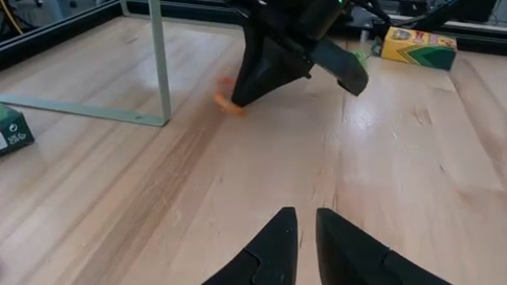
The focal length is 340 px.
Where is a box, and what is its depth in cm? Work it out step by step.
Position in the image: (422, 48)
Endpoints: (385, 42), (456, 55)
Size in the image = √((456 − 385)² + (55 − 42)²) = 72 px
Real size ≈ 9.6 cm
Distance = focal length × real size / size in the image = 340 × 9.6 / 72 = 45.3 cm
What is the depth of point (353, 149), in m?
0.30
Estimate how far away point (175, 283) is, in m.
0.19
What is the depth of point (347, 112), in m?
0.35
